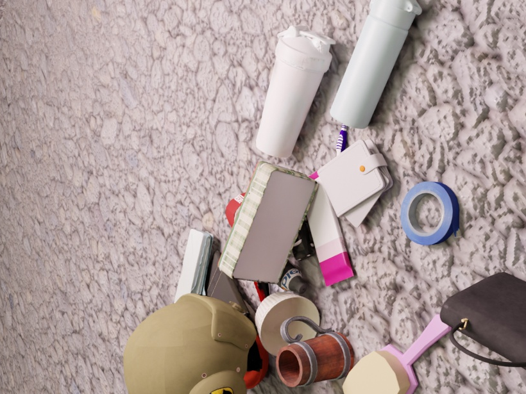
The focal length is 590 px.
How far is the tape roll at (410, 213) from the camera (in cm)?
85.6
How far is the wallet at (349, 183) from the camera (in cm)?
93.9
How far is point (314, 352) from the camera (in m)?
0.946
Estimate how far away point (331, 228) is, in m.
1.012
